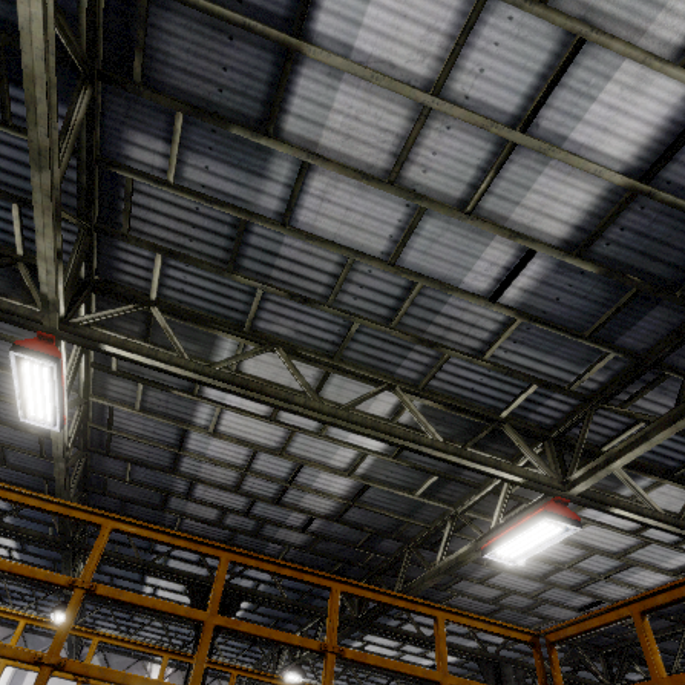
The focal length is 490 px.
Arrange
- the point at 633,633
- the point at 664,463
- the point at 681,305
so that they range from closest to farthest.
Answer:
the point at 681,305 < the point at 664,463 < the point at 633,633

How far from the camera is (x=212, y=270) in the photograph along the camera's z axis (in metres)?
6.48

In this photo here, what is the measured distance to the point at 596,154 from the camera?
5.34 meters

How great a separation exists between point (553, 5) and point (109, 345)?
19.0 feet

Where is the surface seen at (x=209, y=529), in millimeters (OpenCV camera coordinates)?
(-3434, 4784, 12033)

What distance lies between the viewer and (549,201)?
570 centimetres

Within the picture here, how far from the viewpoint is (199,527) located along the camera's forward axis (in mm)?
12016

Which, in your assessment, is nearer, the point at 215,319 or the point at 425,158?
the point at 425,158

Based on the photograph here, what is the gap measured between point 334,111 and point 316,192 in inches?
35.6

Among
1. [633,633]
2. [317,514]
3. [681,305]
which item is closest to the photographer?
[681,305]

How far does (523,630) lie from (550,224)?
4.23m

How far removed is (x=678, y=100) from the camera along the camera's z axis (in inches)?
196

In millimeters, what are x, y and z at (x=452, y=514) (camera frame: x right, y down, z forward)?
(2179, 3500, 10111)

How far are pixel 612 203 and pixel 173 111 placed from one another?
4.82 m

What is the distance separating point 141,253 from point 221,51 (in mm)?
2787

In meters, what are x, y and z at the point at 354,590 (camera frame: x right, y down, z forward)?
(0.09, 2.17, 4.23)

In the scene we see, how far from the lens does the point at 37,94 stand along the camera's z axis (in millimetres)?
3990

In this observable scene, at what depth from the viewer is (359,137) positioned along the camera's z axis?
5.30 meters

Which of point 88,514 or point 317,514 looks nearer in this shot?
point 88,514

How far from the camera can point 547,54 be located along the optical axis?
4.76 m

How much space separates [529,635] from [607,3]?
5.56 metres

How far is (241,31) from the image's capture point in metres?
4.68

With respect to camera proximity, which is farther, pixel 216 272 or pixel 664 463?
pixel 664 463
